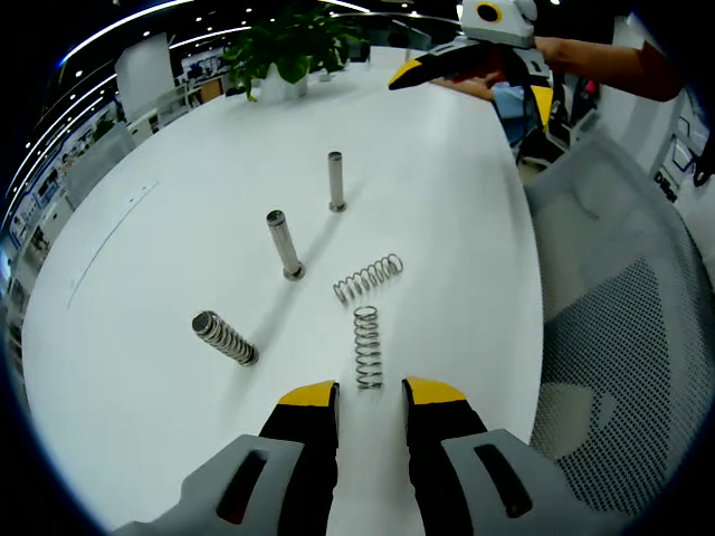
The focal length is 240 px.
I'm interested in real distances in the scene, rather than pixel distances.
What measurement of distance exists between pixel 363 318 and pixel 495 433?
0.117 metres

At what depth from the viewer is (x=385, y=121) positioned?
0.382m

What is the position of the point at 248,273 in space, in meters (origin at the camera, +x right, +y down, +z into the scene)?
(-0.098, 0.001, 0.180)

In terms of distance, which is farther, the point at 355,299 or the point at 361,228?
the point at 361,228

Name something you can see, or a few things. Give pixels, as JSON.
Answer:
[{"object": "mesh chair", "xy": [626, 336]}]

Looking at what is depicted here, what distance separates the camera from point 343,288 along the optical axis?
176mm

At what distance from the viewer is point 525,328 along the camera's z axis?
157 millimetres

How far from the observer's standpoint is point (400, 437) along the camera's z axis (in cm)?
11.6

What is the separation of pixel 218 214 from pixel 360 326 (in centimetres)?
20.1

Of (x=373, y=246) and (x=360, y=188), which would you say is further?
(x=360, y=188)

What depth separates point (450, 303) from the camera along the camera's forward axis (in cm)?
17.0

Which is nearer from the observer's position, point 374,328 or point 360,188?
point 374,328

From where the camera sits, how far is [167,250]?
0.192 meters

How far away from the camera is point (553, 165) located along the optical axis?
0.237 metres

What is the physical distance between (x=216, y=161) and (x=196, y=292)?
25.7cm

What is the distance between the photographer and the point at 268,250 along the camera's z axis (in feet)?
0.637

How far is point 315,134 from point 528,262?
14.03 inches

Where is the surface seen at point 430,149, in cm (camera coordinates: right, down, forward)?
(9.7, -18.6, 31.6)
